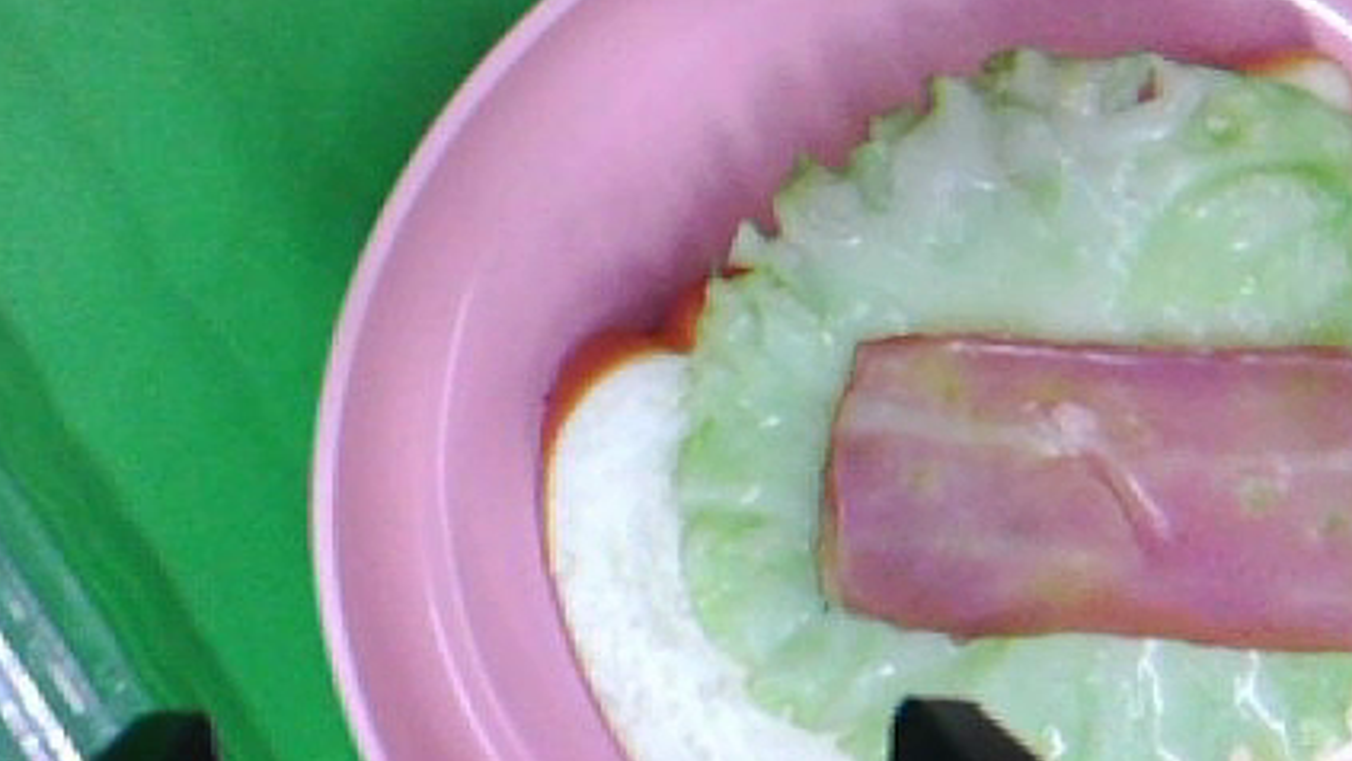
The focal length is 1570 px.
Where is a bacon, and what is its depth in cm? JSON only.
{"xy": [1206, 497], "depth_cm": 22.5}
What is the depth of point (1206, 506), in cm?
22.6
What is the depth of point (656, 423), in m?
0.238
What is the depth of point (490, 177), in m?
0.235
